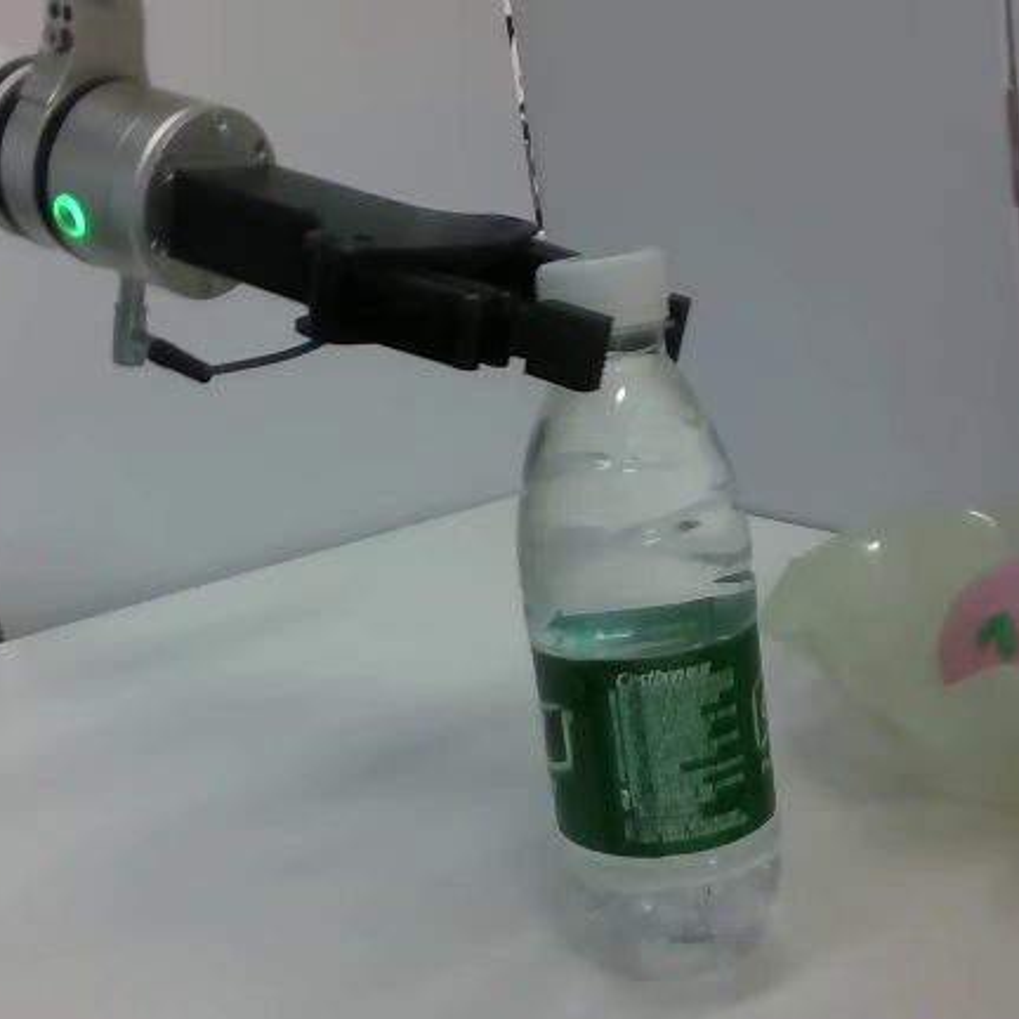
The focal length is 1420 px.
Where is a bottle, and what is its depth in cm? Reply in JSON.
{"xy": [638, 583], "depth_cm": 36.3}
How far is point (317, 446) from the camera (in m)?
0.923
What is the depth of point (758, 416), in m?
0.803
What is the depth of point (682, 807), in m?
0.374
